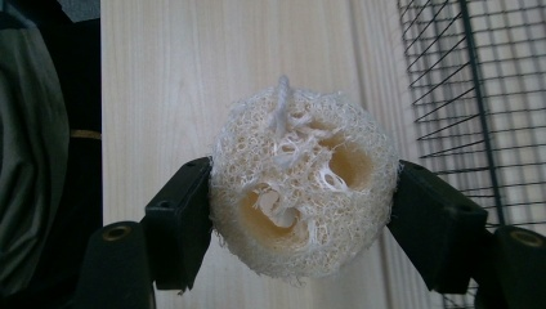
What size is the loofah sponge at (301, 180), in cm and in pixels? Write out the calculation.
Real size ≈ 5.8 cm
Endpoints: (273, 276), (328, 93)
Size in the image = √((328 − 273)² + (276 − 93)²) = 191 px
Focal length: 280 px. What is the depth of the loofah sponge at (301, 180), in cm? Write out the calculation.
Depth = focal length × real size / size in the image = 280 × 5.8 / 191 = 8.5 cm
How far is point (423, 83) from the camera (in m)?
0.211
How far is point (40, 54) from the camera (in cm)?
32.2
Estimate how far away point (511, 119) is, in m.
0.202
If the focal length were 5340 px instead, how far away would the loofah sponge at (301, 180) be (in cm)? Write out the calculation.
Depth = focal length × real size / size in the image = 5340 × 5.8 / 191 = 162.2 cm
